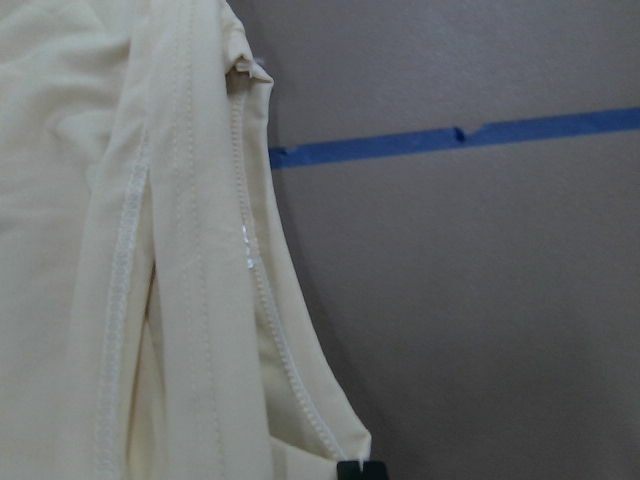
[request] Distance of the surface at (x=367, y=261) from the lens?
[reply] 19.1 cm.
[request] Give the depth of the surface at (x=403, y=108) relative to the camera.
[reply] 20.4 cm.
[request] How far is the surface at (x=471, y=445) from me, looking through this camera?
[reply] 17.1 cm.
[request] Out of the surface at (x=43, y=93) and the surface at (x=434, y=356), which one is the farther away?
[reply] The surface at (x=43, y=93).
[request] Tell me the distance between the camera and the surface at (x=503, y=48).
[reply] 20.6 cm.
